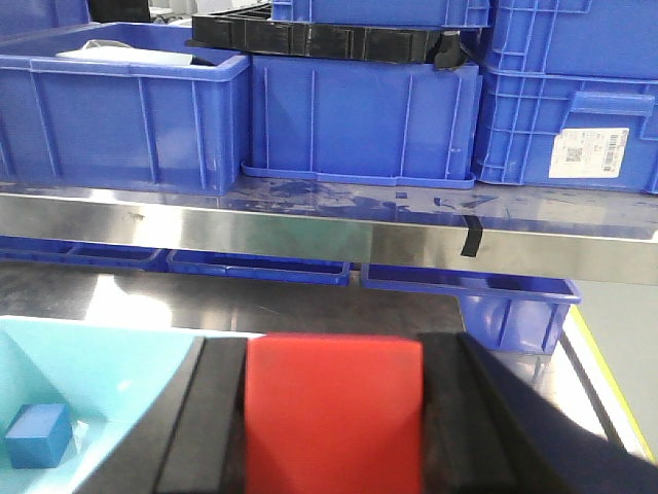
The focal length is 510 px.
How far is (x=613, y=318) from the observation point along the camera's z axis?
1.910 metres

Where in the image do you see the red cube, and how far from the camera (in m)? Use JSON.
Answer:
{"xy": [333, 396], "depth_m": 0.097}

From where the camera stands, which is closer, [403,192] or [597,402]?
[403,192]

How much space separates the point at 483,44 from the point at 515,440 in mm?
792

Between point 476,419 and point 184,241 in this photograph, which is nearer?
point 476,419

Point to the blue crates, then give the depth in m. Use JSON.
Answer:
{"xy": [350, 114], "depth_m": 0.732}

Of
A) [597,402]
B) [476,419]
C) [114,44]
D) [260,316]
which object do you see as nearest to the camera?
[476,419]

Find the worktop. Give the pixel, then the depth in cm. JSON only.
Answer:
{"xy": [308, 298], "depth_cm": 63.5}

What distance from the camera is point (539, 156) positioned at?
756mm

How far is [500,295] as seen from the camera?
1.143 meters

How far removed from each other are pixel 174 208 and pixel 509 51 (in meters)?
0.494

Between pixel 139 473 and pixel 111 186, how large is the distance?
67.1 cm

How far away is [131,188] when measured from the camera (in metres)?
0.679

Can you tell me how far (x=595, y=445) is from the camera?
74 mm

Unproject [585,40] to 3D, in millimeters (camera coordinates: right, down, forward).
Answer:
(344, -251, 680)

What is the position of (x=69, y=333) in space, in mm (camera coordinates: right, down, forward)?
(-212, 86, 420)

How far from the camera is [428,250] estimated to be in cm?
61.5

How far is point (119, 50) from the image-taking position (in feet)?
2.244

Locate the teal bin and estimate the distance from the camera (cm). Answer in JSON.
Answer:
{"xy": [93, 361], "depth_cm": 42.9}

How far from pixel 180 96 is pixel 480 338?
35.02 inches

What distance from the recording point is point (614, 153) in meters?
0.750
